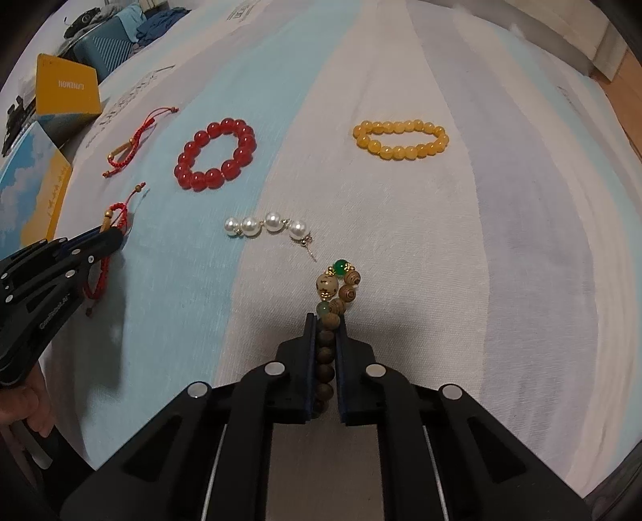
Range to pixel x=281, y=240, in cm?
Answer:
The camera is 13.9 centimeters from pixel x=281, y=240.
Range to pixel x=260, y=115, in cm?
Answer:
The camera is 19.2 centimeters from pixel x=260, y=115.
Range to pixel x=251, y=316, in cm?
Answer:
The camera is 12.5 centimeters from pixel x=251, y=316.
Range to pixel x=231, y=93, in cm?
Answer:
The camera is 21.6 centimeters from pixel x=231, y=93.
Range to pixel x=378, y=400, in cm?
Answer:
The camera is 6.8 centimeters from pixel x=378, y=400.
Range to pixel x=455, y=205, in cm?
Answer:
The camera is 15.0 centimeters from pixel x=455, y=205.
